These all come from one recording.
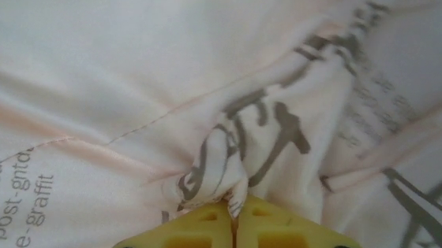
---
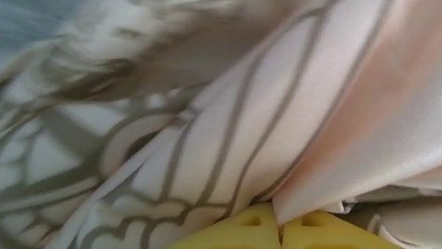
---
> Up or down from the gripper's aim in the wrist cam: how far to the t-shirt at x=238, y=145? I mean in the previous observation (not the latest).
In the wrist view, the vertical jog that puts the tool tip in line with the t-shirt at x=238, y=145 is 2.0 cm up.
